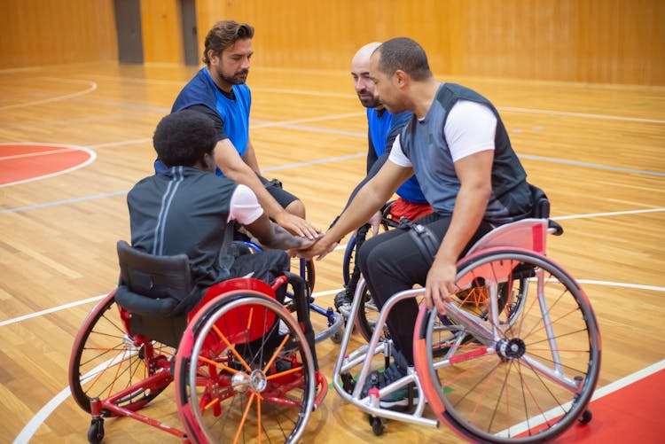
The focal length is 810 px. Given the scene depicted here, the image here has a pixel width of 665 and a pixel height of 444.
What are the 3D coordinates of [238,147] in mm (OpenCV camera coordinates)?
(-420, -334, 3650)

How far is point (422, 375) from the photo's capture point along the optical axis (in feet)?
7.42

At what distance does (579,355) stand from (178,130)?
1745mm

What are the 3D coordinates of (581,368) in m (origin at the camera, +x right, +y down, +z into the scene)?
(0.92, 0.54, 3.01)

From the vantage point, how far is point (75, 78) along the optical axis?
633 inches

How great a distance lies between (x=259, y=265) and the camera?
8.36 ft

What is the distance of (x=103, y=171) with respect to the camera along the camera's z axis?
6996 mm

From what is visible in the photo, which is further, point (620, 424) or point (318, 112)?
point (318, 112)

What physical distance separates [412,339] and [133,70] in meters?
16.4

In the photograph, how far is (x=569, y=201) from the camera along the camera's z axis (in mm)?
5355

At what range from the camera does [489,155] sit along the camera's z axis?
2.35m

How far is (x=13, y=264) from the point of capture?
4.45 meters

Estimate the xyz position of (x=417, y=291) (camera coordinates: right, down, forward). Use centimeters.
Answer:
(25, 20, 238)

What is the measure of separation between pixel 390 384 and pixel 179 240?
82 cm

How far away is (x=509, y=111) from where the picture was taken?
930cm

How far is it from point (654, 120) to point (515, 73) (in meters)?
4.44

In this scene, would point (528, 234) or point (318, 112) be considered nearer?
point (528, 234)

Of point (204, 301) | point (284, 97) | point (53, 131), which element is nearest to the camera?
point (204, 301)

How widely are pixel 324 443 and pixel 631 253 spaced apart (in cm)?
238

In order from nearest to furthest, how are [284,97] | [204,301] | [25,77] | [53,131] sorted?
1. [204,301]
2. [53,131]
3. [284,97]
4. [25,77]

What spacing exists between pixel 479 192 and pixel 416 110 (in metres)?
0.37

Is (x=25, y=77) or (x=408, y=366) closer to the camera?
(x=408, y=366)

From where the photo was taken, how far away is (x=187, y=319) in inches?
91.4
